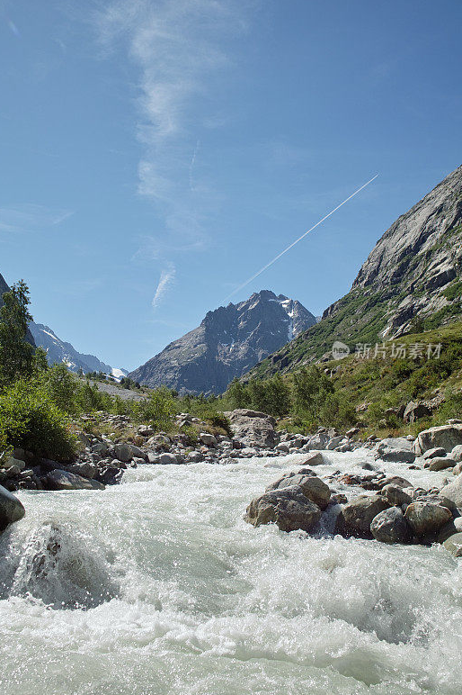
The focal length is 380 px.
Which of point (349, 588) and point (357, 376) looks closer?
point (349, 588)

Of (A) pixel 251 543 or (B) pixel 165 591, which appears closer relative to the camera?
(B) pixel 165 591

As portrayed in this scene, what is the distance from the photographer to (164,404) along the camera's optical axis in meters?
39.9

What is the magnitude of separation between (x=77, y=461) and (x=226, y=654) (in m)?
16.3

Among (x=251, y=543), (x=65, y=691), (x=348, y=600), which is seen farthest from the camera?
(x=251, y=543)

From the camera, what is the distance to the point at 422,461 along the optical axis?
21.9m

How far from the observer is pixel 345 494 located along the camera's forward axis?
570 inches

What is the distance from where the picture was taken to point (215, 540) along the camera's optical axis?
36.2 feet

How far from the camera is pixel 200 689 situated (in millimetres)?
5555

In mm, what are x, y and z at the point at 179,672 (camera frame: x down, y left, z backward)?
(5159, 819, -5925)

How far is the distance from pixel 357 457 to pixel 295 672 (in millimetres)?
20617

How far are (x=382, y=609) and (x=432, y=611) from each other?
99 centimetres

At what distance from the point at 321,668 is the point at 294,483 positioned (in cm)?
754

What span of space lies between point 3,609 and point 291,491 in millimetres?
8406

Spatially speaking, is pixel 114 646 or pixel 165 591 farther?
pixel 165 591

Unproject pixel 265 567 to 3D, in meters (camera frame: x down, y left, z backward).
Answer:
(5.61, -0.88, -9.49)

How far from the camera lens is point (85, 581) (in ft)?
27.1

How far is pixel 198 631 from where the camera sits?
699cm

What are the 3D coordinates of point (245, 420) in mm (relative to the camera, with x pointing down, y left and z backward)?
(9026, -1809, -45586)

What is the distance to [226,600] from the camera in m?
8.18

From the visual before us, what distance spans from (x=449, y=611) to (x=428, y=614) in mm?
447

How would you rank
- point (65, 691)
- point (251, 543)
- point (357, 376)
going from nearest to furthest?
point (65, 691)
point (251, 543)
point (357, 376)

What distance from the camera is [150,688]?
552cm
